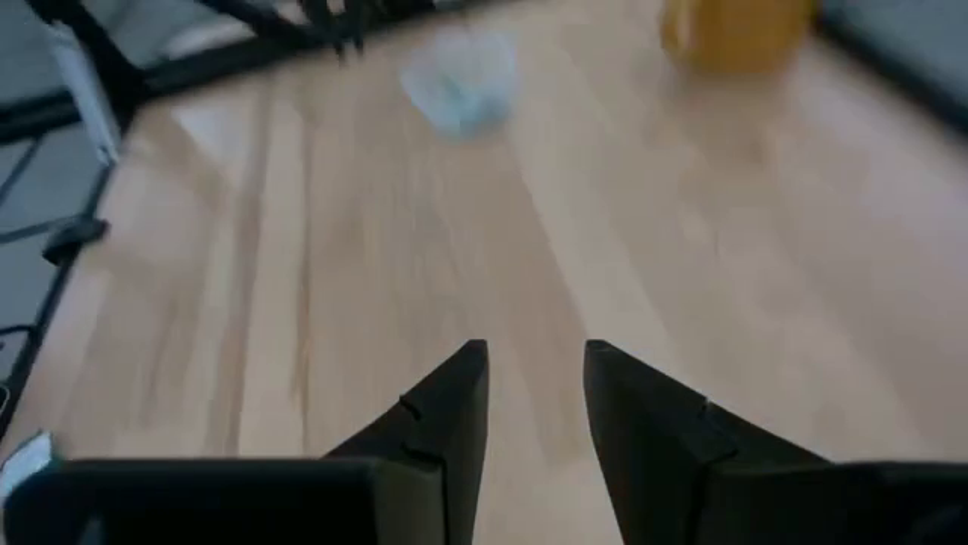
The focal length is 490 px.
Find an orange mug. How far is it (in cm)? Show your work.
Location: (723, 35)
Endpoints: (661, 36), (803, 36)
Size in pixels = 803 - 661 = 142 px
Physical size: about 12.1 cm
Depth = focal length * physical size / size in pixels = 490 * 12.1 / 142 = 41.8 cm
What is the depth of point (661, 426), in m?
0.067
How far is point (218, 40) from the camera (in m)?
0.646
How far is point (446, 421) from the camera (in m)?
0.068
